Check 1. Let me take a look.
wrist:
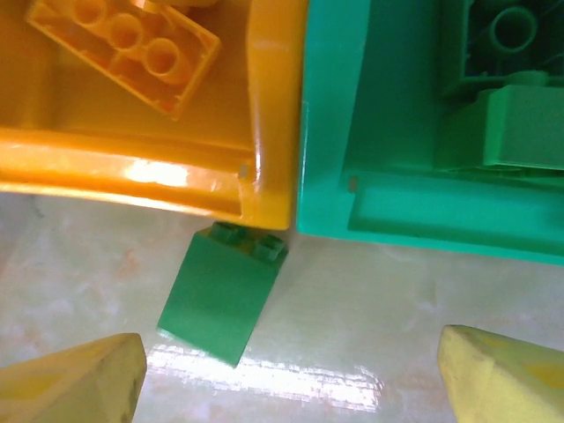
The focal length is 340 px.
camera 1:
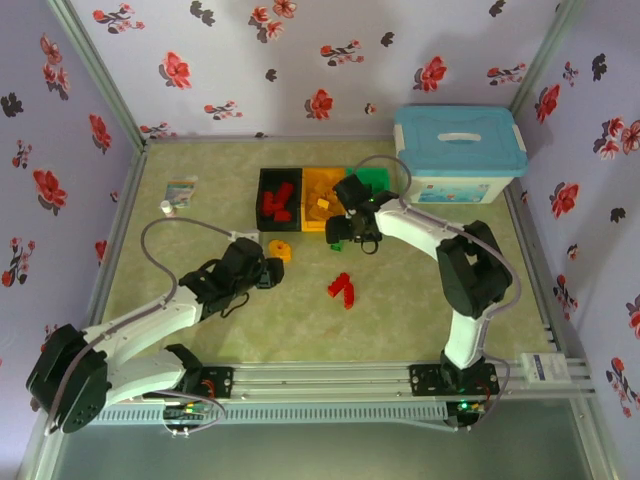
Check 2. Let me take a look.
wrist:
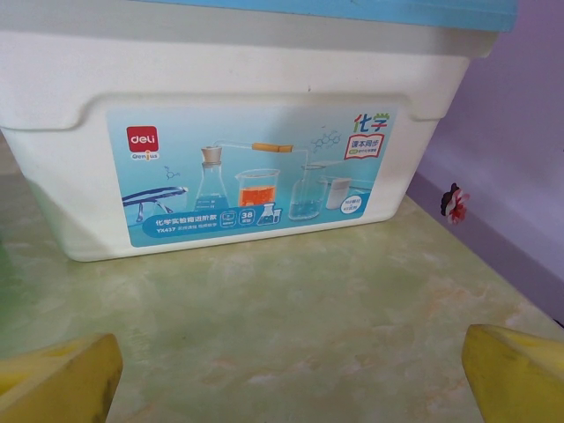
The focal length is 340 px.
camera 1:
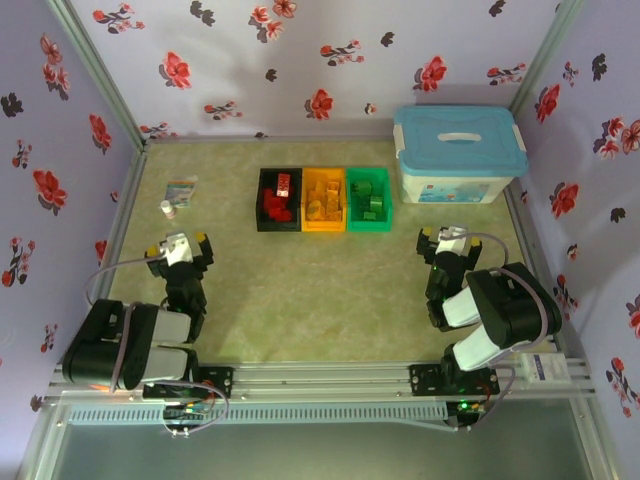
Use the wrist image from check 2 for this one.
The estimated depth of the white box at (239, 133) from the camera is 8 in.
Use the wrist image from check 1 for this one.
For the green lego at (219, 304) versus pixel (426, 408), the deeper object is pixel (426, 408).
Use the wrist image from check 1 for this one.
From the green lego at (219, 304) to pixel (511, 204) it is 4 in.
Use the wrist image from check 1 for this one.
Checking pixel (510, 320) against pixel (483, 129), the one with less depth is pixel (483, 129).
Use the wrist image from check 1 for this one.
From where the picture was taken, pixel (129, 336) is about 3 in away.
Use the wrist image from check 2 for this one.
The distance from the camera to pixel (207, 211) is 9 in.
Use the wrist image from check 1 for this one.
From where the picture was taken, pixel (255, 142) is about 3 in away.
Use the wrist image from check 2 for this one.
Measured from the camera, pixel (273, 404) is 7 in away.
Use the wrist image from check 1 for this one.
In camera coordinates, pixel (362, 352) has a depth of 6 in.
